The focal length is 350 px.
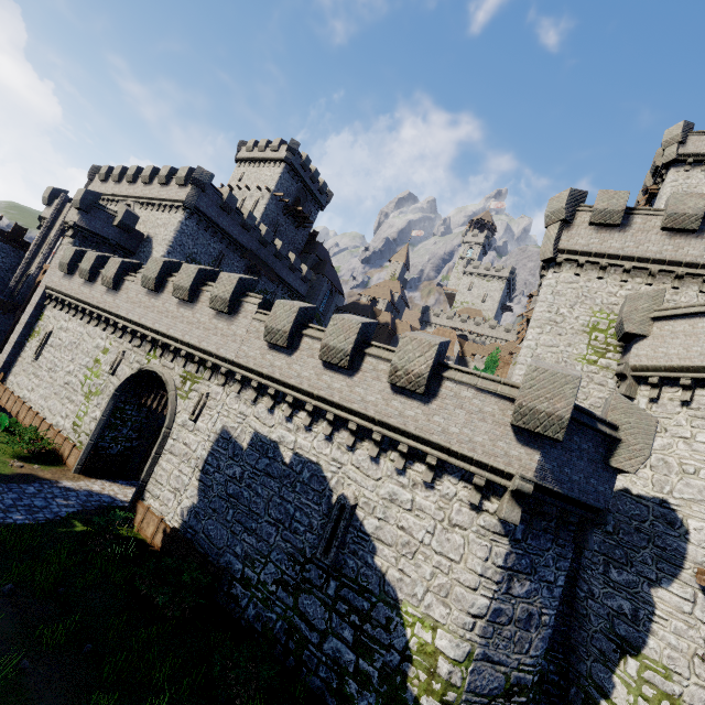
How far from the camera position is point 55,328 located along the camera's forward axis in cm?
2395

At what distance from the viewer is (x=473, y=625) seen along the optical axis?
9867 millimetres

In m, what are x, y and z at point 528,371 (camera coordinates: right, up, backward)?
(5.04, -0.55, -10.11)

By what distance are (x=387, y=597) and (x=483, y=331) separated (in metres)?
68.5

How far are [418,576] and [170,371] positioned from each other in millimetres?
14590

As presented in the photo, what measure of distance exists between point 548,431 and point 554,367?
6.36 ft

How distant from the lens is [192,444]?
15.9 metres

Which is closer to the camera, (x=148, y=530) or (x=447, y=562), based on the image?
(x=447, y=562)

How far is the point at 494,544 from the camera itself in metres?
10.2

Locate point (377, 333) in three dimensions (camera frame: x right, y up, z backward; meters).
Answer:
(4.43, 3.44, -62.94)

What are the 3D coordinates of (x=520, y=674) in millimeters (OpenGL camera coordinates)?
(4855, -9312, -10188)

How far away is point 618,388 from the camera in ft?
52.5

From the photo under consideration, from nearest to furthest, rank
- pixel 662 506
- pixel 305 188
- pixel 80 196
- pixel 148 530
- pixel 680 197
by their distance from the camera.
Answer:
pixel 662 506 < pixel 148 530 < pixel 680 197 < pixel 80 196 < pixel 305 188

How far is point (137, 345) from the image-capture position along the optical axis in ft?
63.6

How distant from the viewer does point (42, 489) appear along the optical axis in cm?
1577

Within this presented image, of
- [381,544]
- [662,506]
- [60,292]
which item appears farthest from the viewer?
[60,292]

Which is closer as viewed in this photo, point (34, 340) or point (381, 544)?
point (381, 544)

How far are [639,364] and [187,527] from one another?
19881 mm

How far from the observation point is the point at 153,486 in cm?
1606

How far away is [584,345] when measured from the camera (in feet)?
56.9

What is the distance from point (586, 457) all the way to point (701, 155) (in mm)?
31757

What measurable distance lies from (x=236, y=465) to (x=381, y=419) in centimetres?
678

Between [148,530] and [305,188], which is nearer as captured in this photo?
[148,530]
